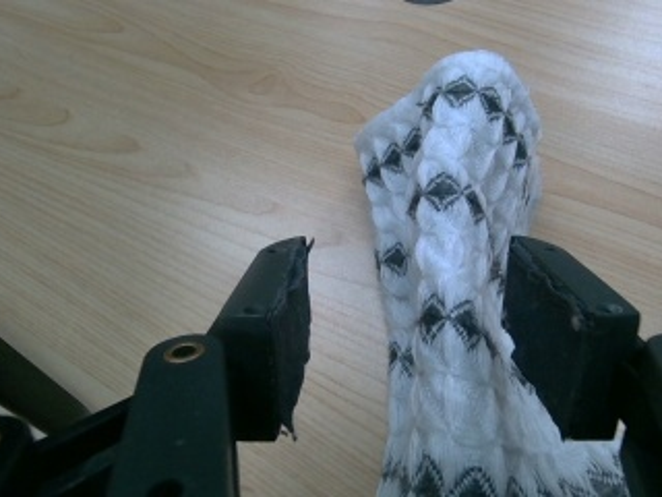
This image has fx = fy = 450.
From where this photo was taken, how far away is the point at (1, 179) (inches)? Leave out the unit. 9.3
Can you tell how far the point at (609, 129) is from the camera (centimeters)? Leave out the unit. 18.0
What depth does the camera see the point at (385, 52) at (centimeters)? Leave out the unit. 22.4
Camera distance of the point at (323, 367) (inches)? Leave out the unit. 6.5
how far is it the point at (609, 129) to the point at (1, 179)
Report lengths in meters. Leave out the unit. 0.287
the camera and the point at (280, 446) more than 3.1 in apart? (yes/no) Yes.
